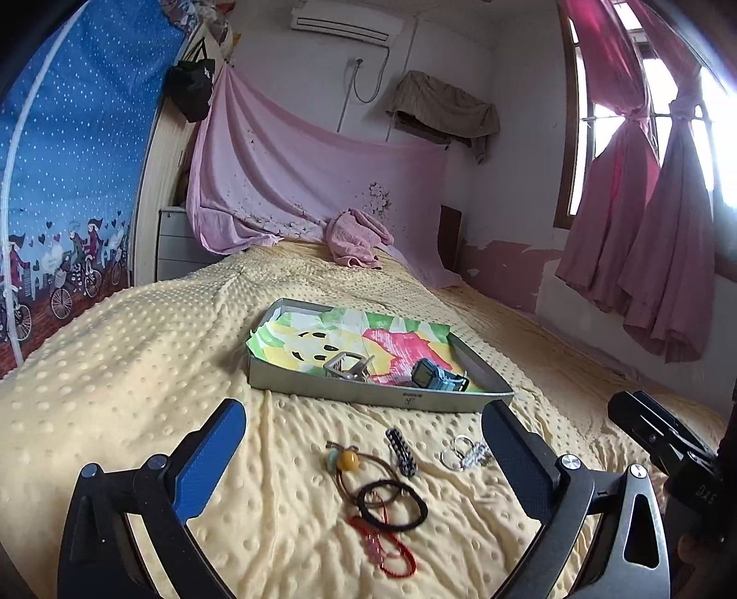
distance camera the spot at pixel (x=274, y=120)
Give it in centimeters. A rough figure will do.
140 cm

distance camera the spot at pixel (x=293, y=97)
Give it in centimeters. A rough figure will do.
141 cm

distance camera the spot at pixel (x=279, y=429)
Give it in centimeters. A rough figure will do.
23 cm

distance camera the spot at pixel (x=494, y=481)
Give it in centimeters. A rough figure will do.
22 cm

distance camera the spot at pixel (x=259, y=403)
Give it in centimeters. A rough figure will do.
26 cm

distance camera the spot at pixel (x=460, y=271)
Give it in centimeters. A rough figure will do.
196 cm

